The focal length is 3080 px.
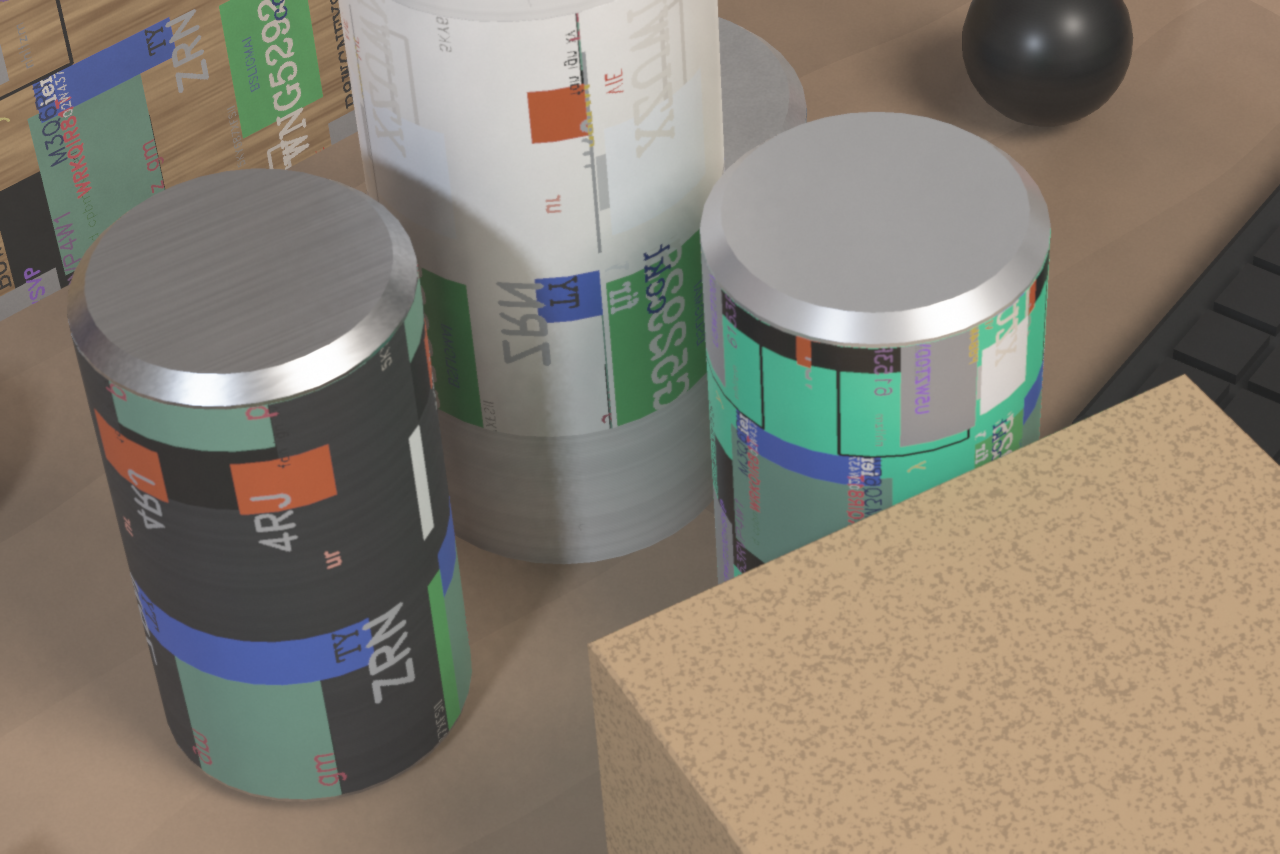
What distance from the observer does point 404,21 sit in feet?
1.928

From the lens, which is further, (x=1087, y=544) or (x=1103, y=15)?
(x=1103, y=15)

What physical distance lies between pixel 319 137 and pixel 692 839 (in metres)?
0.756

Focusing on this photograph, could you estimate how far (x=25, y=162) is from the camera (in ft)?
3.817

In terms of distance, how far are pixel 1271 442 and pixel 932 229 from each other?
139 mm

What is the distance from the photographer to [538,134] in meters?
0.599

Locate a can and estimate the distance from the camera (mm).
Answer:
[865, 323], 558 mm

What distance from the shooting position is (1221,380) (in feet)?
2.266

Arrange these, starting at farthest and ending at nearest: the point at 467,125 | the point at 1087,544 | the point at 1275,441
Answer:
the point at 1275,441 → the point at 467,125 → the point at 1087,544

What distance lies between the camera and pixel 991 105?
77.5 centimetres

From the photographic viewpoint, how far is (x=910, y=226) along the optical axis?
1.884 feet

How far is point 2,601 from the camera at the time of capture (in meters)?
0.685

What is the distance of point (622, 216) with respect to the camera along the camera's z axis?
0.619 metres

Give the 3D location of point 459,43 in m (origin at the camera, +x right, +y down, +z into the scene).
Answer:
(-0.034, -0.073, 0.585)

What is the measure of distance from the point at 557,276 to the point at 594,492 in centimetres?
6.4

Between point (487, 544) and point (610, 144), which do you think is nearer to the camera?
point (610, 144)

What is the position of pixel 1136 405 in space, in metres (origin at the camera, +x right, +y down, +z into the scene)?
(0.095, -0.004, 0.586)

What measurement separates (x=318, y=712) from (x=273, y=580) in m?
0.040
